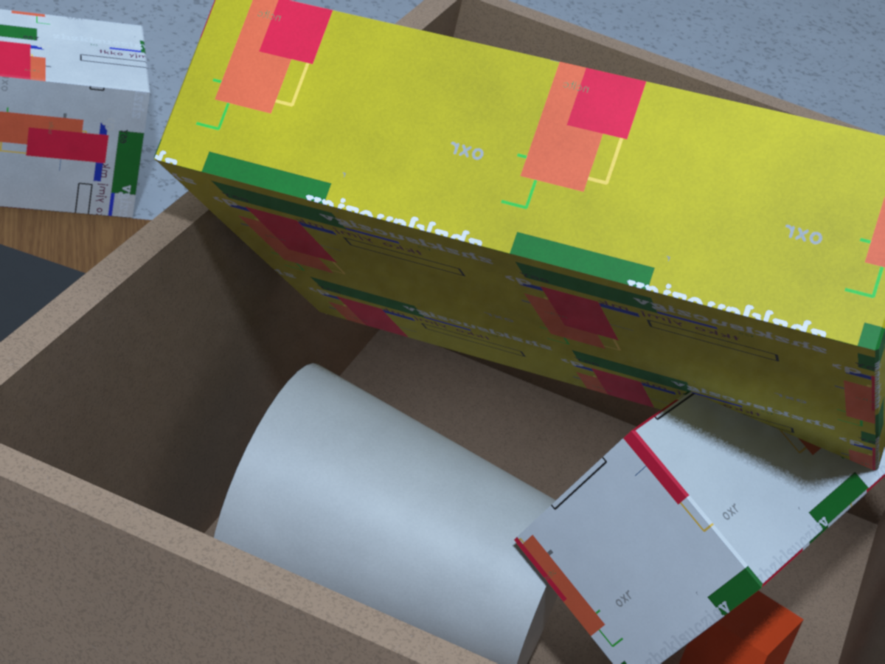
[INFO] the surface at (595, 257) ↔ the surface at (687, 158) distance: 3.5 cm.
[INFO] nearest to cam (the surface at (687, 158)|the cup at (390, 517)): The surface at (687, 158).
[INFO] depth diff the box at (686, 524) - the surface at (595, 257): 7.7 cm.
[INFO] farther object (the surface at (117, 586) | the surface at (63, 204)): The surface at (63, 204).
[INFO] sensor-to-surface at (834, 298) distance: 43.5 cm.
